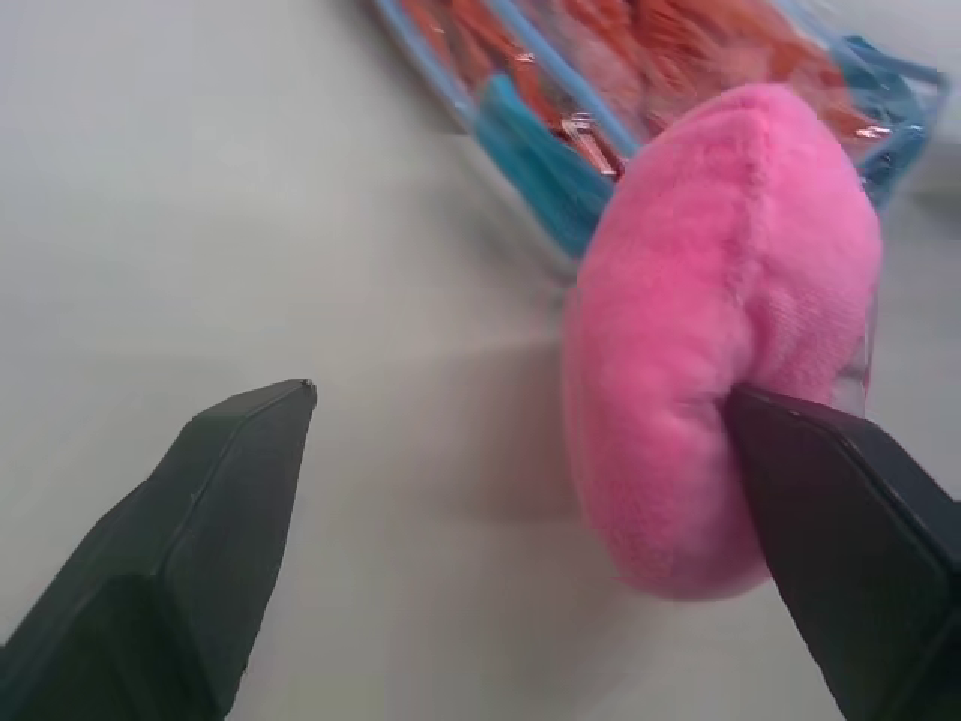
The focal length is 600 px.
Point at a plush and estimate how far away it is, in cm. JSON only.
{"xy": [729, 271], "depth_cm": 8.6}
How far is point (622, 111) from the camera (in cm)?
15.8
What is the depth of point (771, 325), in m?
0.088
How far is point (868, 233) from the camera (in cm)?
9.3
